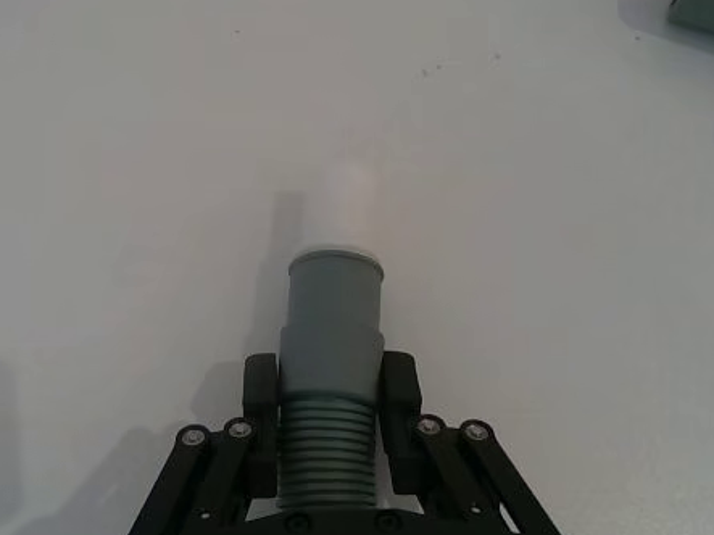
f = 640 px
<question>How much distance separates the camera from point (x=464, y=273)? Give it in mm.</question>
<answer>195</answer>
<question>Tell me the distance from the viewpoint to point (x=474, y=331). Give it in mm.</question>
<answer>187</answer>
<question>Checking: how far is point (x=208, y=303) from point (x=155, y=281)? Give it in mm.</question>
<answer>17</answer>
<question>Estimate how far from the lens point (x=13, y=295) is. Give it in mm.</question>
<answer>173</answer>
